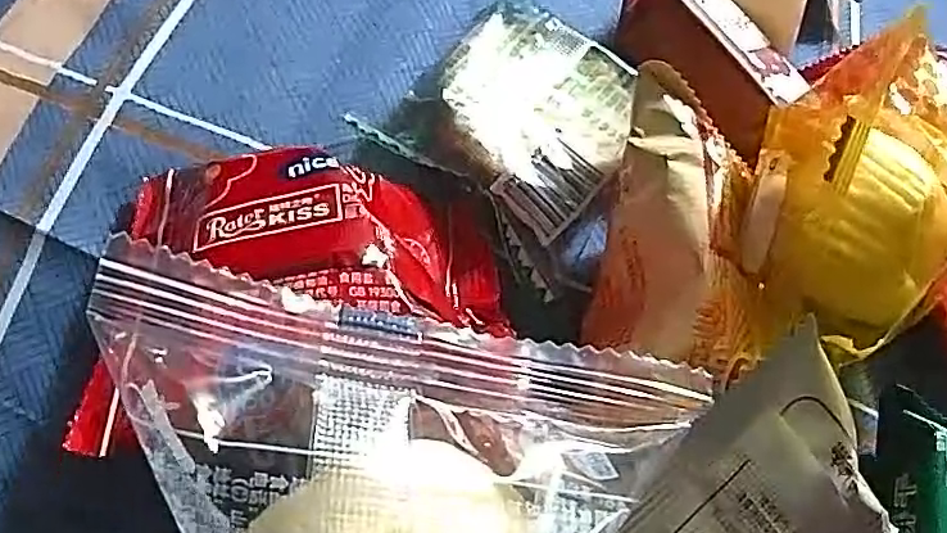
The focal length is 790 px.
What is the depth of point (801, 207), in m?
0.132
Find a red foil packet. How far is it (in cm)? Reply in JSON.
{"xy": [336, 233], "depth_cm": 13.9}
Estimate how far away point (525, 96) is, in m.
0.176
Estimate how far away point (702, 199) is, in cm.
14.8
